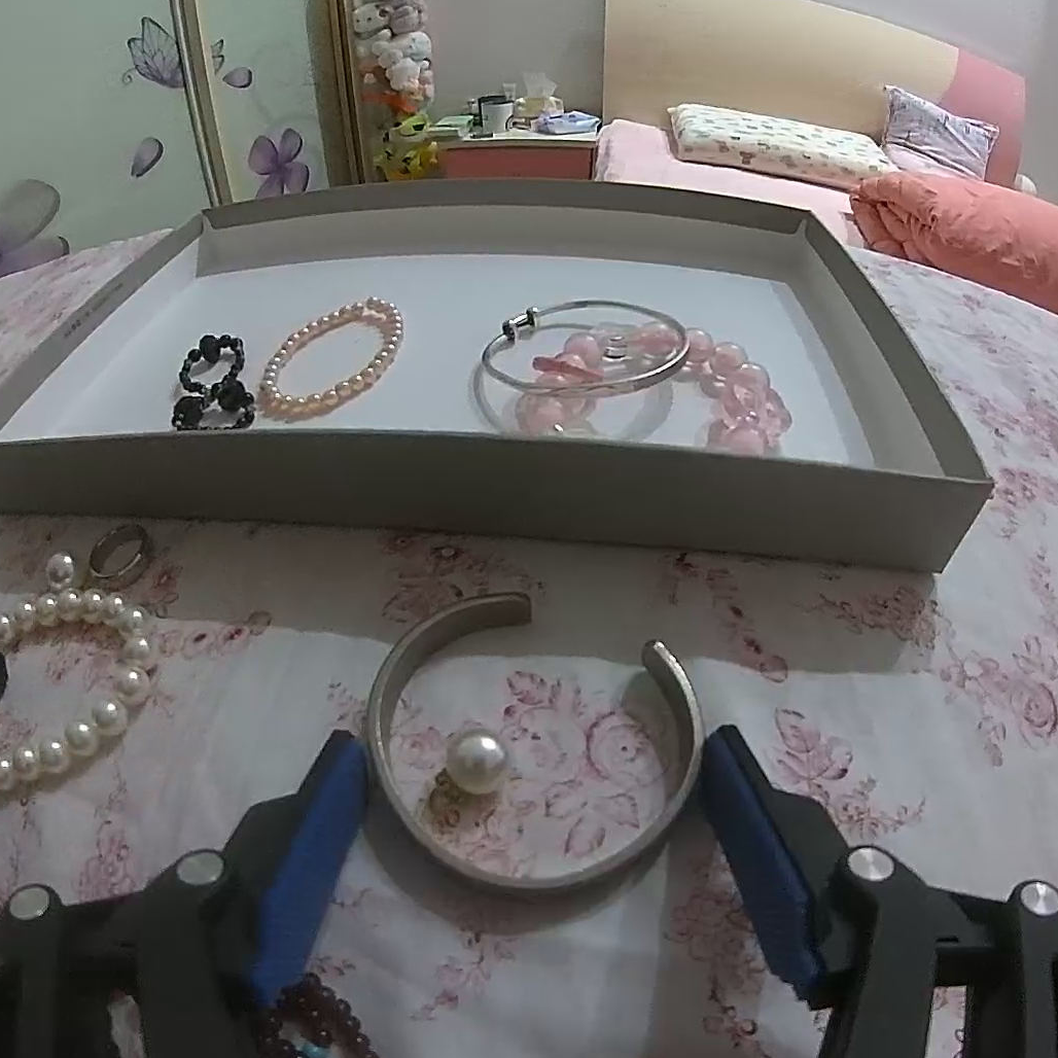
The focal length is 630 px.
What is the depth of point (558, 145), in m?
1.504
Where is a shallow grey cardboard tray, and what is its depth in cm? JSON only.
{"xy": [403, 481], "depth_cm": 14.6}
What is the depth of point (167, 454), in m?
0.144
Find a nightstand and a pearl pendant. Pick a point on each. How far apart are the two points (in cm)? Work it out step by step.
Nightstand: pixel (524, 150), depth ≈ 153.1 cm
Pearl pendant: pixel (478, 760), depth ≈ 11.6 cm
Offset across the image ≈ 131.1 cm
Depth offset = 153.1 - 11.6 = 141.5 cm
Total distance = sqrt(offset across the image^2 + depth offset^2) = sqrt(131.1^2 + 141.5^2) = 192.9 cm
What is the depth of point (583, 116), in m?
1.568
